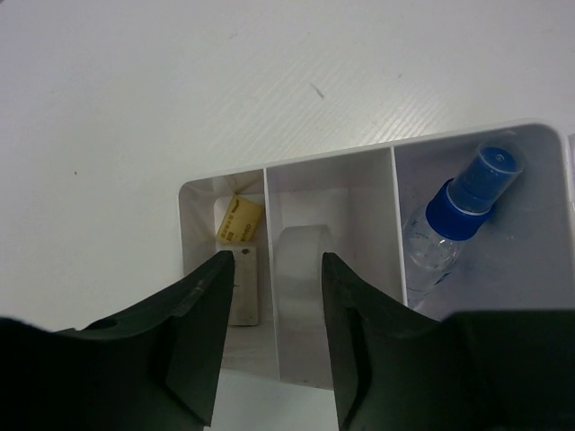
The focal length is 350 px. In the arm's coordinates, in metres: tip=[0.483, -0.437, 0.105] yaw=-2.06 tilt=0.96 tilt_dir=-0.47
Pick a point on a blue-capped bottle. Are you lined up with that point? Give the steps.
Blue-capped bottle: at (437, 229)
Spot straight below the gripper: (276, 258)
Offset right in the picture ≈ 0.068 m
Offset up in the picture ≈ 0.012 m
Picture right, in the arm's axes = (cos(yaw), sin(yaw)) = (cos(-2.06), sin(-2.06)) = (-0.470, -0.883)
Picture up, in the arm's axes = (-sin(yaw), cos(yaw)) = (0.883, -0.470)
Move = offset right × picture right + offset up × picture up = 0.068 × (-0.470, -0.883) + 0.012 × (0.883, -0.470) = (-0.021, -0.066) m
Target = tip + move = (0.483, -0.437) + (-0.021, -0.066) = (0.462, -0.503) m
Distance to move = √((-0.021)² + (-0.066)²) = 0.069 m
Lined up (within 0.02 m)? 0.069 ≥ 0.02, so no
